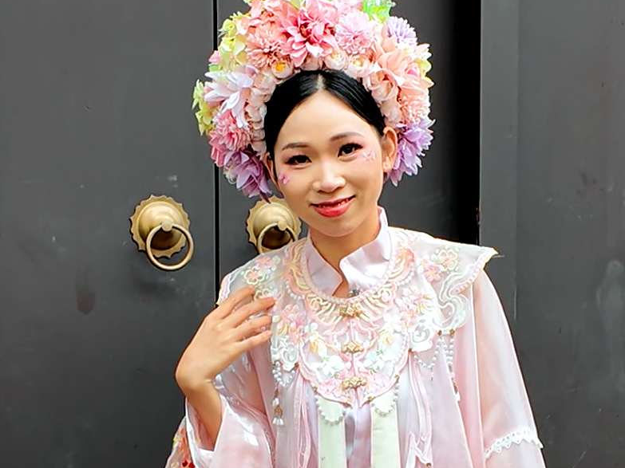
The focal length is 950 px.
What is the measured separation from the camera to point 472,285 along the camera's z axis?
1168mm

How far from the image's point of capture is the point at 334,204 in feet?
3.62

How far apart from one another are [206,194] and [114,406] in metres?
0.35

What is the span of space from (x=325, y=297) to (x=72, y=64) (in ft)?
1.86

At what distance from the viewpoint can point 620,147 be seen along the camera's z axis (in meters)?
1.56

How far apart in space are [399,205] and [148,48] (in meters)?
0.47

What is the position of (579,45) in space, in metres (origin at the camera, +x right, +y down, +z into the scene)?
(0.44, -0.31, 1.54)

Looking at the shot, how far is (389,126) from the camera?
3.77ft

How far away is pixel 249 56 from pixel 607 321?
81 centimetres

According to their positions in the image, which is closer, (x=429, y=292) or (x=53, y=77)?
(x=429, y=292)

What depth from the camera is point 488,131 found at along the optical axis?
148 cm

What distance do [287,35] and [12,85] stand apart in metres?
0.54

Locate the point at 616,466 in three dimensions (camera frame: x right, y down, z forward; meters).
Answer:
(0.51, 0.39, 1.58)

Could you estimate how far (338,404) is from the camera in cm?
112

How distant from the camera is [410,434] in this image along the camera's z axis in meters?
1.12

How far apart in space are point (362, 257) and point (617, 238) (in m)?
0.60

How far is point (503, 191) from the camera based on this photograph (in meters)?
1.48

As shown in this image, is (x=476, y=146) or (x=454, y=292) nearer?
(x=454, y=292)

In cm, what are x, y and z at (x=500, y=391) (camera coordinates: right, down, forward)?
(23, 19, 115)

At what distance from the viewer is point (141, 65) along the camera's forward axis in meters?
1.45

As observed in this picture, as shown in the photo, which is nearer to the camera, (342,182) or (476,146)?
(342,182)
